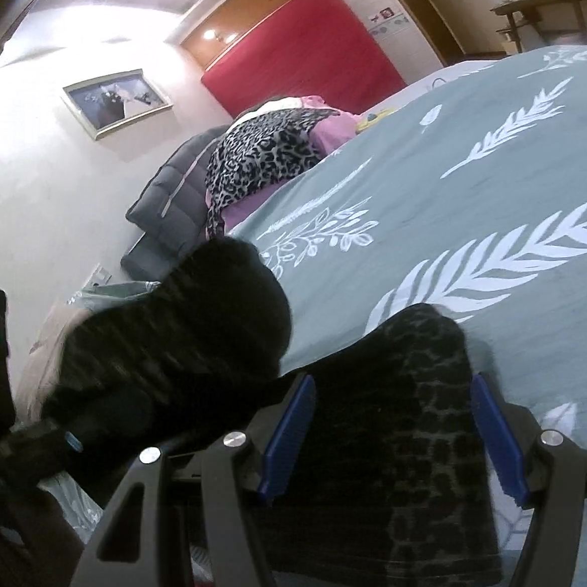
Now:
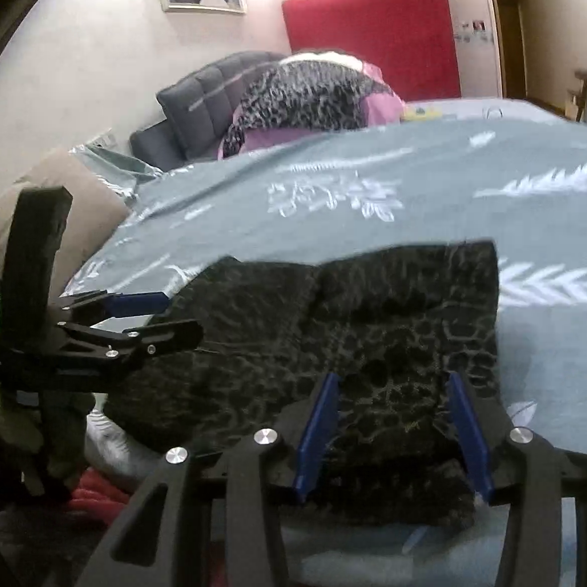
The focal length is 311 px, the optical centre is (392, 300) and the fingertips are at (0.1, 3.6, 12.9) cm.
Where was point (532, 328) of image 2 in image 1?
[550, 304]
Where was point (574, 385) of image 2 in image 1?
out of view
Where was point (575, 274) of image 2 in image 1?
[576, 215]
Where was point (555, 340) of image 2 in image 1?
[580, 307]
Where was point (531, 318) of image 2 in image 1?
[544, 291]
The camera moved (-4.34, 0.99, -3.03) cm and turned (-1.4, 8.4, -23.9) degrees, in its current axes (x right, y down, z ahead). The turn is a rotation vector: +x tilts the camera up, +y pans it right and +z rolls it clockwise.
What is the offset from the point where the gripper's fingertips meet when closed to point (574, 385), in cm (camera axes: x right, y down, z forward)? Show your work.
In image 1: out of view, so can't triangulate
Estimated depth ≈ 16.9 cm
Right of the camera ≈ 11.6 cm
Down from the camera ≈ 5.4 cm
Offset = (right, down, depth) - fingertips = (11.6, 5.4, 16.9) - (0.1, 3.6, 12.9) = (11.5, 1.8, 4.0) cm
Would closing now pinch that exact spot? no
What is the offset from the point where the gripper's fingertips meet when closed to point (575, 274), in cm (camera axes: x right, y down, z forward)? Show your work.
In image 1: (576, 215)
Lens distortion: noticeable, but triangulation still works here
Corrected for the turn = (576, 215) rotated by (1.4, -8.4, 23.9) degrees = (539, 281)
Shift in x = 539 - 575 = -36 px
Pixels from centre = 539 - 392 = 147 px
Depth = (focal length × move right - pixels from centre × move ahead) / shift = (311 × (-4.34) - 147 × (-3.03)) / (-36) = (-1349.74 - (-445.41)) / (-36) = -904.33 / (-36) = 25.1 cm
Right of the camera ≈ 16.9 cm
Down from the camera ≈ -2.4 cm
Offset = (right, down, depth) - fingertips = (16.9, -2.4, 25.1) - (0.1, 3.6, 12.9) = (16.8, -6.0, 12.2) cm
Would closing now pinch that exact spot? no
